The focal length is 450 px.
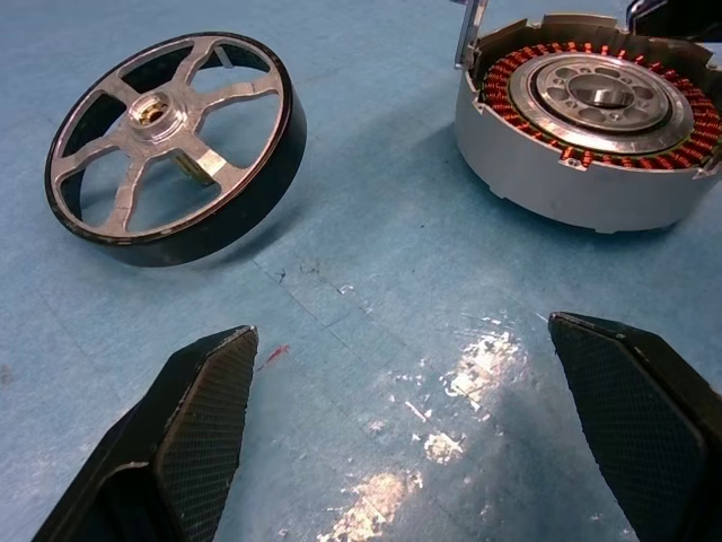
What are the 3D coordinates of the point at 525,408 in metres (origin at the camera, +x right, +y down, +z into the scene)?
(0.040, 0.033, 0.109)

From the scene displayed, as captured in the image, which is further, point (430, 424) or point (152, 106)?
point (152, 106)

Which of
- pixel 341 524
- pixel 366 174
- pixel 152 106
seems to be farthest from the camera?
pixel 366 174

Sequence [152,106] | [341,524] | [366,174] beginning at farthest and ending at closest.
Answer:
1. [366,174]
2. [152,106]
3. [341,524]

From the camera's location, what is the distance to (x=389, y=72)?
18.2cm

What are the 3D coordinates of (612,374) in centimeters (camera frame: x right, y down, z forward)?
(4.4, 1.8, 7.8)

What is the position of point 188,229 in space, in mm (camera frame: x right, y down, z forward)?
(-44, -11, 112)

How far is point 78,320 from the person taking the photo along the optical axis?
0.116m

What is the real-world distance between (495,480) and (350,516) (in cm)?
3.4

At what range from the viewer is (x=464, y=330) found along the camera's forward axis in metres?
0.120

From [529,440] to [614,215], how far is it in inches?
2.71

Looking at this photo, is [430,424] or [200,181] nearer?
[430,424]

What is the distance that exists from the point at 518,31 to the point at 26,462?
195mm

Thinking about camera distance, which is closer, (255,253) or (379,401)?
(379,401)

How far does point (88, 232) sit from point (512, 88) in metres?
0.135

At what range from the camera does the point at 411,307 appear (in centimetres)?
12.3

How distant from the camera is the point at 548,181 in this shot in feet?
0.414

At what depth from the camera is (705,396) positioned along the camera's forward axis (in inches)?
2.46

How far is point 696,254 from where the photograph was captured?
0.449 feet

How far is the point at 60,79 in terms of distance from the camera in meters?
0.194

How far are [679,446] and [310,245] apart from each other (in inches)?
3.87

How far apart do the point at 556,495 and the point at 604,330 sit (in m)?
0.042

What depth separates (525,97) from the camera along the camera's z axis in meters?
0.141
